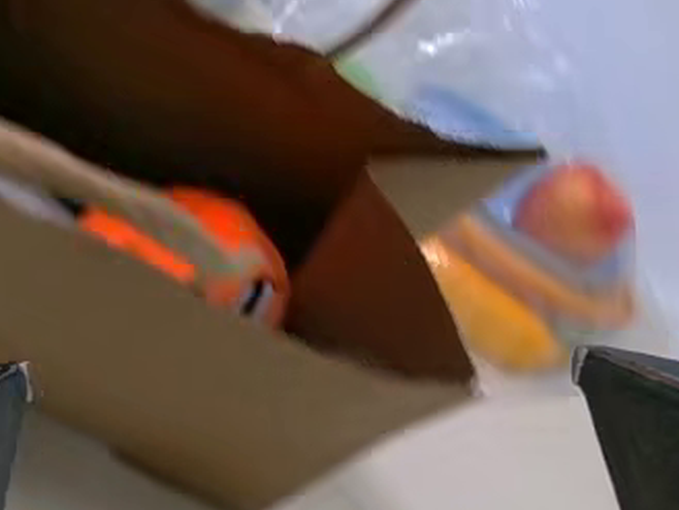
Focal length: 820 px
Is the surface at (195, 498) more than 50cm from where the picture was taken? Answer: No.
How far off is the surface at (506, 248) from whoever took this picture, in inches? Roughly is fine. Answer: 20in.
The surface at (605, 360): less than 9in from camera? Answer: Yes.
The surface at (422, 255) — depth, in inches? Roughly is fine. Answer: 9in.
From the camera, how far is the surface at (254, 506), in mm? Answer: 295mm.
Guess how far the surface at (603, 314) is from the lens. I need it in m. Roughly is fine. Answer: 0.56m.
